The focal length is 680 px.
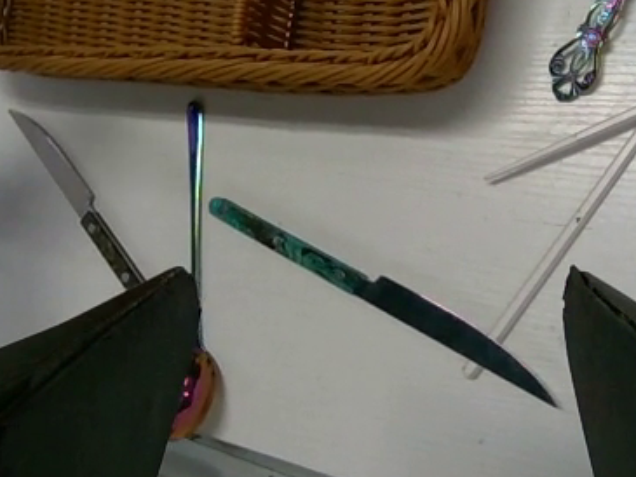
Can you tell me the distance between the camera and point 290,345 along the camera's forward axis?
0.40m

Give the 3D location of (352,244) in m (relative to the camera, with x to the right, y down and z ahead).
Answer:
(0.020, 0.003, 0.386)

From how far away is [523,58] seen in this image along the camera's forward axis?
0.34 metres

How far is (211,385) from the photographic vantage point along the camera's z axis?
0.42 meters

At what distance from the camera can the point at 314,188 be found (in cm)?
40.1

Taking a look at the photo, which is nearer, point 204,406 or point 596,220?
point 596,220

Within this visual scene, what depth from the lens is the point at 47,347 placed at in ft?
0.34

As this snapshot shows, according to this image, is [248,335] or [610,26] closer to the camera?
[610,26]

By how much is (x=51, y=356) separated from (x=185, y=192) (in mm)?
358

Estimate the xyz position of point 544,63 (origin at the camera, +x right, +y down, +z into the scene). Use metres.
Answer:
(0.115, -0.089, 0.334)

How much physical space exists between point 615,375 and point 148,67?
1.099 feet

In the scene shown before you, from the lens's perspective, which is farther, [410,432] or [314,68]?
[410,432]

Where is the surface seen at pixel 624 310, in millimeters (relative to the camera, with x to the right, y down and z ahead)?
(52, 12, 111)

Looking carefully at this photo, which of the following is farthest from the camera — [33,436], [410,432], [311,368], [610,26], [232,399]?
[232,399]

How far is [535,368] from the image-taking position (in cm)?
33.0

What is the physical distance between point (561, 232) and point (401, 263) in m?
0.09

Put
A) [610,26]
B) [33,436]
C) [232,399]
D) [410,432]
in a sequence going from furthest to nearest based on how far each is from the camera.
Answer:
[232,399]
[410,432]
[610,26]
[33,436]

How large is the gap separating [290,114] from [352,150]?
0.163 ft

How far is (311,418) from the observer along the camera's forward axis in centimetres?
39.5

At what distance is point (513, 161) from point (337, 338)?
139mm

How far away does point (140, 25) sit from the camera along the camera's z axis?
469 millimetres

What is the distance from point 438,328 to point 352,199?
88 millimetres

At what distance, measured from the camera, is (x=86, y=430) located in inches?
4.09
